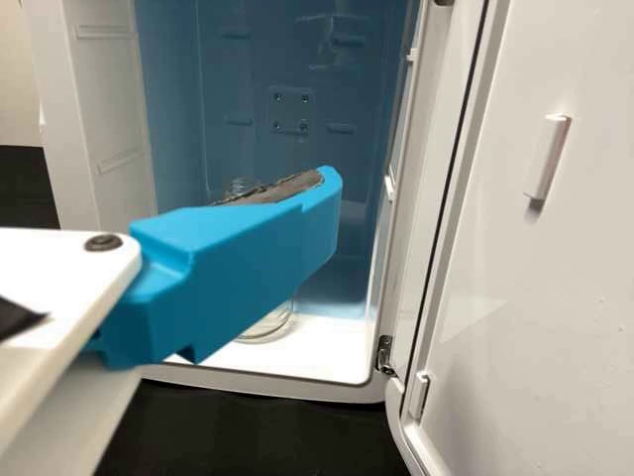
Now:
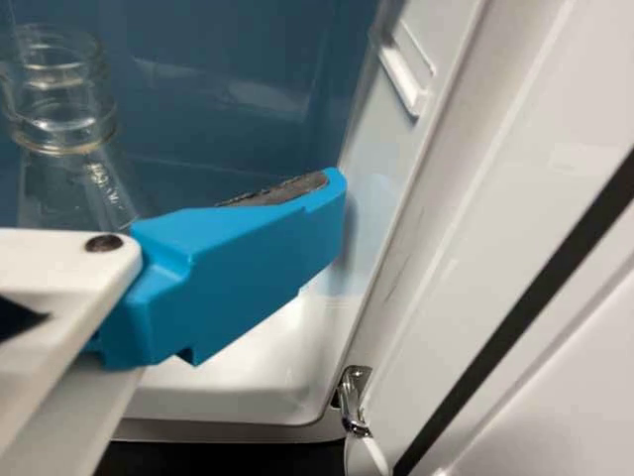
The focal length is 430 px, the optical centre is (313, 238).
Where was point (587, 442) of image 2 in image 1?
[457, 318]
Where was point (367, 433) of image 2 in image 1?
[394, 374]
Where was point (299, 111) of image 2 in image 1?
[359, 215]
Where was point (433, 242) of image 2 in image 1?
[405, 255]
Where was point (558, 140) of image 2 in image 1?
[428, 205]
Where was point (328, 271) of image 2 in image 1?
[372, 296]
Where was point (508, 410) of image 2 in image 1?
[437, 321]
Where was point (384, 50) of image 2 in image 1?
[385, 178]
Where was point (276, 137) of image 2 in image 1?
[346, 232]
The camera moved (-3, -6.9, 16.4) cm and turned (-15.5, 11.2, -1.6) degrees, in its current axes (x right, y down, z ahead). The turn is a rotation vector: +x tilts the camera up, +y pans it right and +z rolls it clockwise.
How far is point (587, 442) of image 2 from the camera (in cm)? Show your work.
Same point in image 1: (457, 318)
Lens distortion: small
With the camera's turn undone = (457, 318) rotated by (15.5, -11.2, 1.6) degrees = (366, 202)
Disparity in y = 202 - 442 = -240 px
Pixels from centre = 202 - 238 = -36 px
Depth = (focal length * move down - pixels from centre * move ahead) / disparity = (430 * (-6.9) - (-36) * 16.4) / (-240) = (-2967 - (-590.4)) / (-240) = -2376.6 / (-240) = 9.9 cm
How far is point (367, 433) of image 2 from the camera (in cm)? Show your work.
Same point in image 1: (394, 374)
Lens distortion: small
With the camera's turn undone = (394, 374) rotated by (15.5, -11.2, 1.6) degrees = (305, 253)
Disparity in y = 253 - 433 = -180 px
Pixels from centre = 253 - 238 = 15 px
Depth = (focal length * move down - pixels from centre * move ahead) / disparity = (430 * (-6.9) - 15 * 16.4) / (-180) = (-2967 - 246) / (-180) = -3213 / (-180) = 17.9 cm
